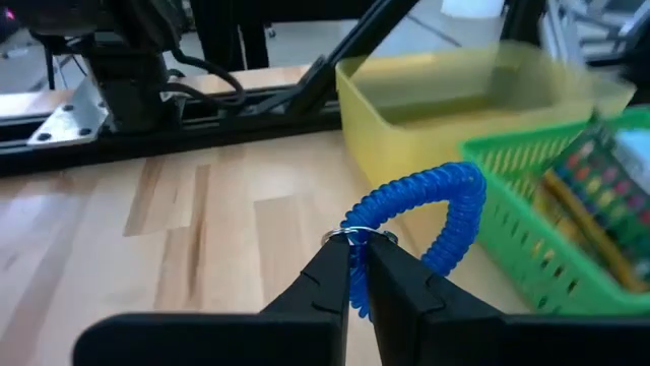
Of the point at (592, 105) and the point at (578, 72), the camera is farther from the point at (578, 72).
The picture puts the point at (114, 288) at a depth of 18.5 cm.
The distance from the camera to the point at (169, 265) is 19.7 cm.
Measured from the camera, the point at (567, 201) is 17.1 cm away.
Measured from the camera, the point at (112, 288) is 18.5 cm away.
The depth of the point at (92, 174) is 26.5 cm.
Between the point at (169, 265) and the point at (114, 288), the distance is 3.0 cm.
